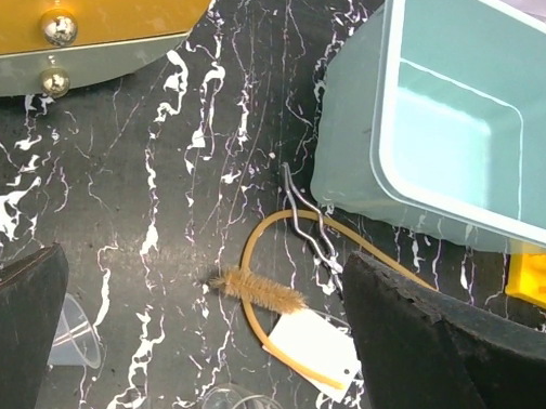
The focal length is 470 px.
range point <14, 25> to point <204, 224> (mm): 236
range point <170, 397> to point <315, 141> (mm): 296
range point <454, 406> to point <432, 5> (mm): 442
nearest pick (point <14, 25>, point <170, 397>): point <14, 25>
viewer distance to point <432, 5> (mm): 454
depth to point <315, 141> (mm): 516
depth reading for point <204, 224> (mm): 441
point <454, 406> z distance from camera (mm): 88
